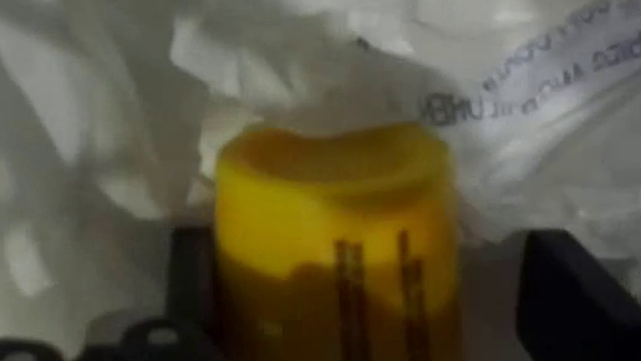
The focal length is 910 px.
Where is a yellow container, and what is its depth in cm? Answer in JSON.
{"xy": [337, 204], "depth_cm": 12.9}
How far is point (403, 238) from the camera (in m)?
0.130
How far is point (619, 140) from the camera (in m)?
0.152
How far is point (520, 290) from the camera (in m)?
0.168
